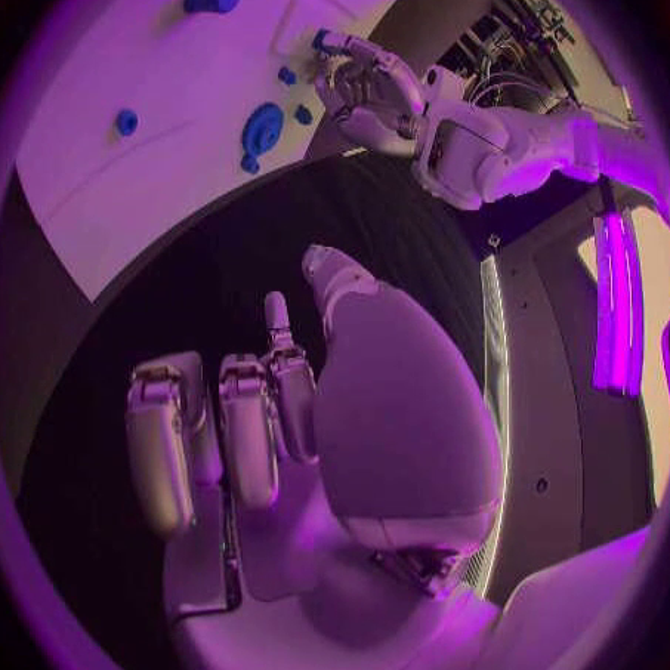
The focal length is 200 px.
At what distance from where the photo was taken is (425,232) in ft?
4.58

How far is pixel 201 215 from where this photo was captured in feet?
0.71

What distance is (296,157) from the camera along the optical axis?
31.5 centimetres

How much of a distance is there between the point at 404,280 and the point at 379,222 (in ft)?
1.00

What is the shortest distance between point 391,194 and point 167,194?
1.45 metres

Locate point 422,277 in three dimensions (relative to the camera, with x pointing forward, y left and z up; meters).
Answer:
(1.170, -0.552, 0.292)

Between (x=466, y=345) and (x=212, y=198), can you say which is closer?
(x=212, y=198)

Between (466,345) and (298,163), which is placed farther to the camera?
(466,345)

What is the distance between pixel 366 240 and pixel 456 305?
0.92 metres

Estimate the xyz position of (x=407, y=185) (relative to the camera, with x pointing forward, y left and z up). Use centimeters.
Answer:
(151.3, -64.5, 106.0)

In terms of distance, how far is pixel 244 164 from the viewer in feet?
0.68

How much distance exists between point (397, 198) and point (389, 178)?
194 millimetres

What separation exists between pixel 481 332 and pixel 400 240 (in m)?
1.17

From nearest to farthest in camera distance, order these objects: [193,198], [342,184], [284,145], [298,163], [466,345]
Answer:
1. [193,198]
2. [284,145]
3. [298,163]
4. [342,184]
5. [466,345]

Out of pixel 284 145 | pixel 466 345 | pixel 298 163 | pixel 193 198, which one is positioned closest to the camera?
pixel 193 198

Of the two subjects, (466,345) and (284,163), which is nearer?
(284,163)

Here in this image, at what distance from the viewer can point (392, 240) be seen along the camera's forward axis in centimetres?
108.7

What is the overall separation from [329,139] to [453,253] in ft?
5.74

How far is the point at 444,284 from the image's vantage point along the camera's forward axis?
1342 millimetres

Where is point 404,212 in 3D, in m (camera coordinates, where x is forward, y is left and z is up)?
(1.293, -0.506, 0.713)

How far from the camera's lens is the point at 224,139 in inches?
6.15

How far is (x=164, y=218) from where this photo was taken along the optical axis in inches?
6.24

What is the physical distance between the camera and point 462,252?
185.2 centimetres
